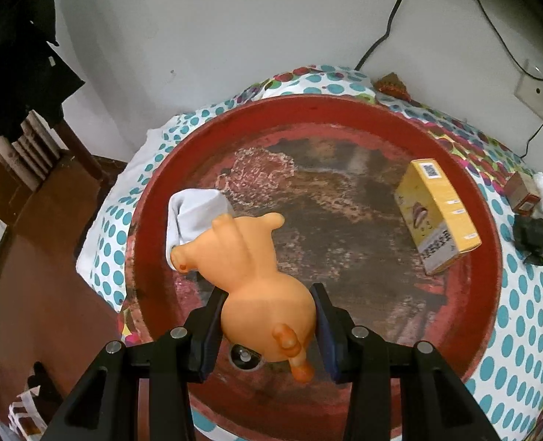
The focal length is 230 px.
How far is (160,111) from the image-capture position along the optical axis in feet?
1.989

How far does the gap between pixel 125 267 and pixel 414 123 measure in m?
0.313

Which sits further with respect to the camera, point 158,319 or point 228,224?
point 158,319

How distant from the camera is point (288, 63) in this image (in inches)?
14.20

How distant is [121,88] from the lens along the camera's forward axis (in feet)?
1.824

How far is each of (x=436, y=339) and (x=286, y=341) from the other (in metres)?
0.147

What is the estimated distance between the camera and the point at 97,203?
83.9cm

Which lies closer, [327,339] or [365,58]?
[327,339]

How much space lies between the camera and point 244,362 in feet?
0.276

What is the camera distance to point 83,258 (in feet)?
1.154

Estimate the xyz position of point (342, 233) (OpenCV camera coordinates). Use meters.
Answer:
(0.060, 0.011, 0.185)

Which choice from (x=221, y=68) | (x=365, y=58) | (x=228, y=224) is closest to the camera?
(x=228, y=224)

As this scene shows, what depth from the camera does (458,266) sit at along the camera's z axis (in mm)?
156

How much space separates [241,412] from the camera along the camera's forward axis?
10.1cm

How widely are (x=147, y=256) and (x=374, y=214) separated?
0.645 ft

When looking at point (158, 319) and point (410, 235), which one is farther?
point (410, 235)

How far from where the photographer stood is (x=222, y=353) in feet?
0.463

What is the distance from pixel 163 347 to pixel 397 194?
21.6 cm

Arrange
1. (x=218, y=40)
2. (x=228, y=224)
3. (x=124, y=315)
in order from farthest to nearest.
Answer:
(x=218, y=40), (x=124, y=315), (x=228, y=224)

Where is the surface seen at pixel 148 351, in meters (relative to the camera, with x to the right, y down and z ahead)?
(-0.046, 0.048, 0.065)

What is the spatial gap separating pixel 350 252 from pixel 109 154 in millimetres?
1389

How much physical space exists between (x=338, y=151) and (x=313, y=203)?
77mm

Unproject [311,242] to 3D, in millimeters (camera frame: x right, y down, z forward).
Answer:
(32, 18, 183)
